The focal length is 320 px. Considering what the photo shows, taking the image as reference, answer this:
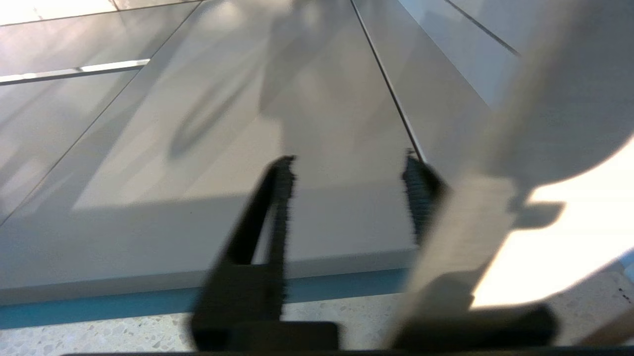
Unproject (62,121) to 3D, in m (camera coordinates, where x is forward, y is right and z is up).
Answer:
(0.365, -0.289, 0.066)

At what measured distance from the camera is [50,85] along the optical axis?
452 mm

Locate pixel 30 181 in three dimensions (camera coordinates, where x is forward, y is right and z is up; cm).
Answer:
(28.9, -25.8, -0.3)

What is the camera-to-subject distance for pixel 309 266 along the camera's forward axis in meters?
0.20

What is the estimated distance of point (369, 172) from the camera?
25.9 cm

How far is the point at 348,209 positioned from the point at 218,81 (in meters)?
0.26

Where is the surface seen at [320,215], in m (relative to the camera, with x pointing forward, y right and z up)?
(0.229, 0.003, -0.027)

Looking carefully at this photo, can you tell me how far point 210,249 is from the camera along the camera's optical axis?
0.21 m

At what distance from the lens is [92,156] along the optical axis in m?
0.30

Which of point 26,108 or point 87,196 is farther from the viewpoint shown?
point 26,108

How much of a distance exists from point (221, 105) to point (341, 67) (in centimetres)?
15.4

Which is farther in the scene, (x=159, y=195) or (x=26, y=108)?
(x=26, y=108)

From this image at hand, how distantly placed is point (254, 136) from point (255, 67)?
0.15 metres

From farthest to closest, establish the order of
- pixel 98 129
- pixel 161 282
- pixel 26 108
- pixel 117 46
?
pixel 117 46
pixel 26 108
pixel 98 129
pixel 161 282

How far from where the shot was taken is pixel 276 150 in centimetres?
29.0

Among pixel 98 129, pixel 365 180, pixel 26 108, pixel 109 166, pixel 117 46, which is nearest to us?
pixel 365 180

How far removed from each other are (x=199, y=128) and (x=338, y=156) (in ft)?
0.49

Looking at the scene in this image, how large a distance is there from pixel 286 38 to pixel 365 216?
36.4cm

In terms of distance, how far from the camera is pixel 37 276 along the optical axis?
0.688 feet

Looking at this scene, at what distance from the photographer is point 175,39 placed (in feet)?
1.74

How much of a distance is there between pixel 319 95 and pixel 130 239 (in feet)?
0.76

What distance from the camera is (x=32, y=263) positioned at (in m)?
0.22

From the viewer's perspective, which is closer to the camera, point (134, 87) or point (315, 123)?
point (315, 123)
